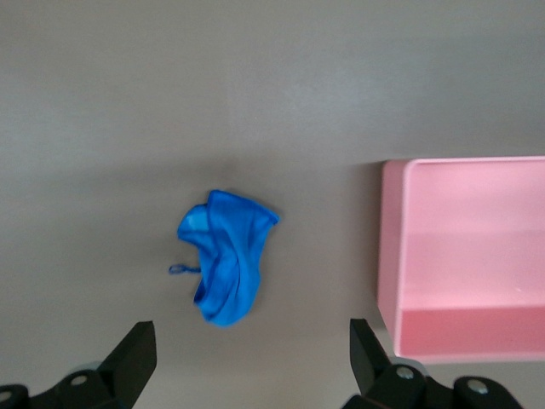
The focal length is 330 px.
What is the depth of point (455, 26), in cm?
40.5
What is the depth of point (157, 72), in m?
0.42
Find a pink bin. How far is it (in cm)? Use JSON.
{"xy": [462, 268], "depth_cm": 47.1}
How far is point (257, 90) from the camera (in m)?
0.42
